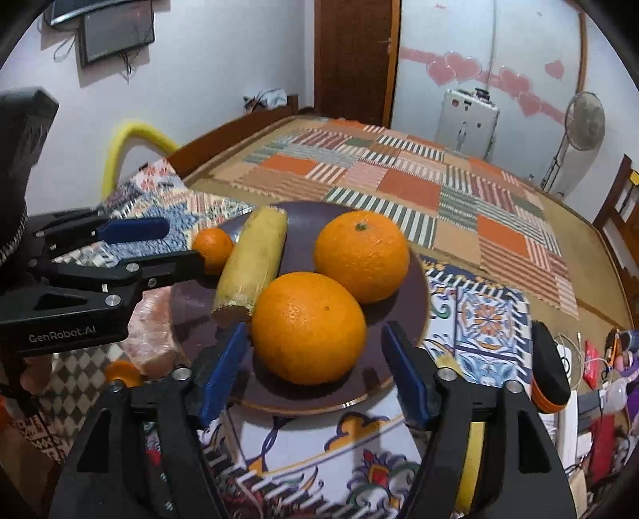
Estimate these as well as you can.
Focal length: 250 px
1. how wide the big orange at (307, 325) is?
I'd say 59 mm.
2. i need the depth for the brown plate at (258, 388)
Looks like 128 mm.
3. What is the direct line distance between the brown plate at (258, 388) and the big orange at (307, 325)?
It comes to 55 mm.
